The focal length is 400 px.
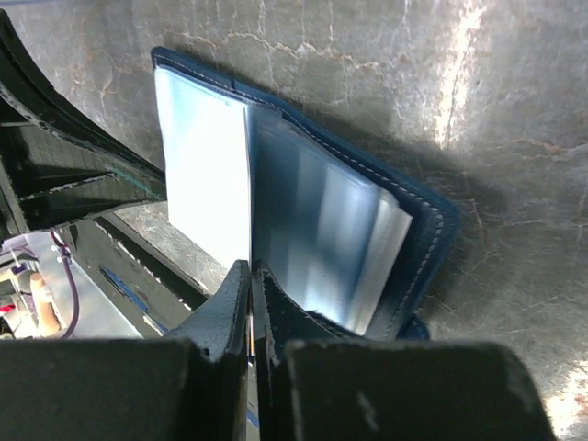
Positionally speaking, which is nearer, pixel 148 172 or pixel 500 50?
pixel 500 50

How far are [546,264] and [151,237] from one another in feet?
0.845

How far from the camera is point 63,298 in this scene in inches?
28.79

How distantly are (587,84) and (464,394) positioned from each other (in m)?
0.087

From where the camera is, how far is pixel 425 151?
0.395ft

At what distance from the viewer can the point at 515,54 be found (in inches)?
3.80

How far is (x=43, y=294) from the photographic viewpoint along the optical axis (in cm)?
84.0

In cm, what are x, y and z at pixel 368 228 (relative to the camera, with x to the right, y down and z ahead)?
(2.5, 0.3, 13.8)

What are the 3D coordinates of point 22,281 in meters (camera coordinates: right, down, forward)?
(-0.646, 0.146, 0.880)

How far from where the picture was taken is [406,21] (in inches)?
4.30

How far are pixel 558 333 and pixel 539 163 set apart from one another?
0.158 feet

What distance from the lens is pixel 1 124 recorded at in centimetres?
16.4

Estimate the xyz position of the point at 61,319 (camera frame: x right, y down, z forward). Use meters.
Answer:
(-0.550, 0.234, 0.882)

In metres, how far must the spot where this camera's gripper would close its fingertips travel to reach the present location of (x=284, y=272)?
0.036

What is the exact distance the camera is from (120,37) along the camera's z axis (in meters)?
0.213

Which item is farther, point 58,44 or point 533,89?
point 58,44

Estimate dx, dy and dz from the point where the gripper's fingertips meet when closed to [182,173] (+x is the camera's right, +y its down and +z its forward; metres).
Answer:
(-0.042, -0.042, 0.053)

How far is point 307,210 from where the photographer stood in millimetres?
157

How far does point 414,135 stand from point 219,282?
161 millimetres

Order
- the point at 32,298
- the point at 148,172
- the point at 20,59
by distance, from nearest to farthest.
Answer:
the point at 20,59
the point at 148,172
the point at 32,298

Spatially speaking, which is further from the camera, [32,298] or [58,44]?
[32,298]

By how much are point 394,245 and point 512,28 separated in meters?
0.067

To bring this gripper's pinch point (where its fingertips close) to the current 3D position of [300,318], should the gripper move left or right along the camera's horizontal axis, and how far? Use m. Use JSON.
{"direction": "right", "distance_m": 0.017}

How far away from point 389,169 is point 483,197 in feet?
0.093

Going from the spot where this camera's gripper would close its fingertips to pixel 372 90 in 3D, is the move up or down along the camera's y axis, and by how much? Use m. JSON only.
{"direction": "up", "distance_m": 0.057}

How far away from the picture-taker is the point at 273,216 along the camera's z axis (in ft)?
0.565

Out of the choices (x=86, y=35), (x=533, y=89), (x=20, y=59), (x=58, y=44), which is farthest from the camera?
(x=58, y=44)
